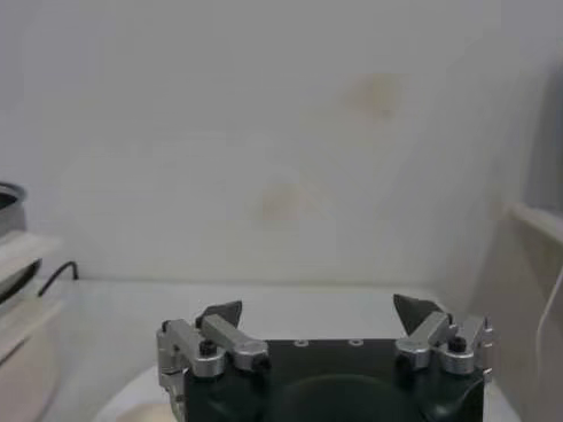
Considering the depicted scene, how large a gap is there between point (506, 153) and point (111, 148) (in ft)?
2.04

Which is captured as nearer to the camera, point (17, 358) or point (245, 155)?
point (17, 358)

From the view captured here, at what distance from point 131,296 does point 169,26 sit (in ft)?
1.35

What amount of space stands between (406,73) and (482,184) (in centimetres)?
21.6

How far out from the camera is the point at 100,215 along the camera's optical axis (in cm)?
63.5

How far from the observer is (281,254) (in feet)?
2.10

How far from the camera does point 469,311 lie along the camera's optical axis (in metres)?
0.66

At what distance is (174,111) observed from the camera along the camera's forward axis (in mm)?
584

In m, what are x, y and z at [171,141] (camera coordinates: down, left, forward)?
(-0.107, 0.170, 0.597)

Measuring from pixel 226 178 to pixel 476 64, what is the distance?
417mm

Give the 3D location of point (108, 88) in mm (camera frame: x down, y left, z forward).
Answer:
(-182, 258, 580)

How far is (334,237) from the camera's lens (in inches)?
24.75

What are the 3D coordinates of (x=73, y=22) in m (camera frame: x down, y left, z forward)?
(-0.269, 0.295, 0.556)

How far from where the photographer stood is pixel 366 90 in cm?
56.3

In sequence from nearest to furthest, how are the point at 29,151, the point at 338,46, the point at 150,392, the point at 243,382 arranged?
the point at 243,382 < the point at 150,392 < the point at 338,46 < the point at 29,151

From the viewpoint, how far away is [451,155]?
584 mm

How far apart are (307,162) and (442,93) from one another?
0.748ft

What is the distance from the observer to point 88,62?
0.57m

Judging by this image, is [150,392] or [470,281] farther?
[470,281]

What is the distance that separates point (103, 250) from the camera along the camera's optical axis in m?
0.65

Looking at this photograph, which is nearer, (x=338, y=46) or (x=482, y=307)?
(x=338, y=46)

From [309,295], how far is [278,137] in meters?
0.28

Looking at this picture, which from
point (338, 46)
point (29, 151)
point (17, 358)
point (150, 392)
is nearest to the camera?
point (17, 358)
